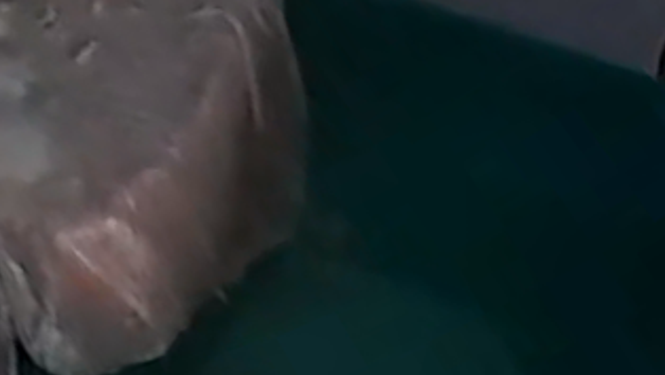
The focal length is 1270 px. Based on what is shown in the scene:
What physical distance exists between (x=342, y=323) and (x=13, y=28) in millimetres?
119

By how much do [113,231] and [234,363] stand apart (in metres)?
0.055

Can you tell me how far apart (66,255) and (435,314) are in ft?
0.341

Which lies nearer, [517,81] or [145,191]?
[145,191]

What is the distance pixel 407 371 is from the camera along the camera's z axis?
337 millimetres

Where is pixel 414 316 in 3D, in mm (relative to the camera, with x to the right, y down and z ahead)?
(22, 35, 349)

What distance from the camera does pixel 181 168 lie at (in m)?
0.314

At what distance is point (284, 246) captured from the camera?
361mm

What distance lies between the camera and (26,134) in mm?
317

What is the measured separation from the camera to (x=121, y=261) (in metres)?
0.308

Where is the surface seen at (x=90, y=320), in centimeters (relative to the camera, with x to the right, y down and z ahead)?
(-6.0, 3.3, 32.0)

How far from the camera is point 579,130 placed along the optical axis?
1.309ft

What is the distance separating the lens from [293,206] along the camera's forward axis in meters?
0.369

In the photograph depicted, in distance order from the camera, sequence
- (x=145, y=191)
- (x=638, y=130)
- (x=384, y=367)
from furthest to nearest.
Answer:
(x=638, y=130) > (x=384, y=367) > (x=145, y=191)

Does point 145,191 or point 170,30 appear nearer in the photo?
point 145,191

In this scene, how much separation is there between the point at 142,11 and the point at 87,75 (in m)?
0.026

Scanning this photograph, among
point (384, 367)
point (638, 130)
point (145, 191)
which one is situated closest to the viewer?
point (145, 191)

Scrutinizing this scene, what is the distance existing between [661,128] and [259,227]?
5.11 inches

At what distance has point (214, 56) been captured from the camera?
0.330 m

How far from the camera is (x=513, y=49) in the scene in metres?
0.429

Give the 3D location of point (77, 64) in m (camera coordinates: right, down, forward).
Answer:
(-0.067, -0.032, 0.333)

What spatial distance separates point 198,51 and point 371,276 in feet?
0.264
